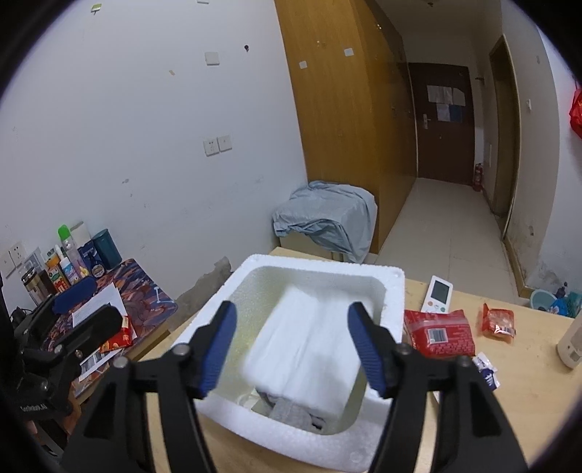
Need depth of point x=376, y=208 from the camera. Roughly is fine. 145 cm
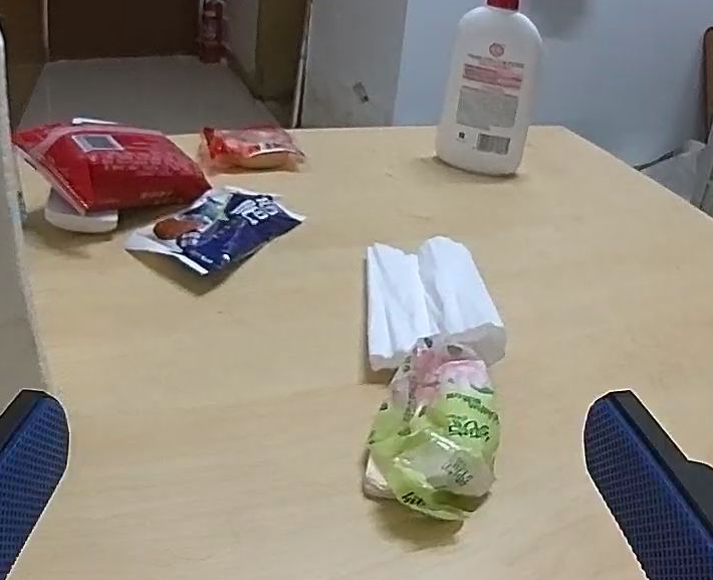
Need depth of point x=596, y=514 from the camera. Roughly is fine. 23 cm
